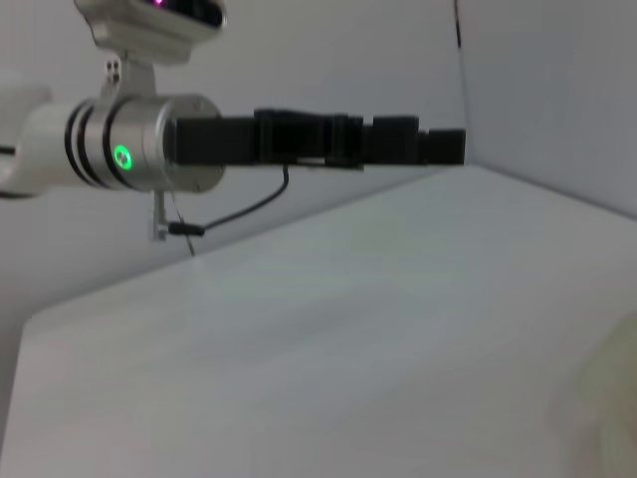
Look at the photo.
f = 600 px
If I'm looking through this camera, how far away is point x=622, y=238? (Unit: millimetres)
Approx. 548 millimetres.
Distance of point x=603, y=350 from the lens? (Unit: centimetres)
Approx. 40.0 centimetres.
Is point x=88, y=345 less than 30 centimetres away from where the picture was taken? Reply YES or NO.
NO.
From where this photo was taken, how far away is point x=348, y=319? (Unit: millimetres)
Approx. 523 millimetres.
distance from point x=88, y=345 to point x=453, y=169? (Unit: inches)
Approx. 19.1 inches.
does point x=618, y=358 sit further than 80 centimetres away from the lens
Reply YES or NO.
NO.
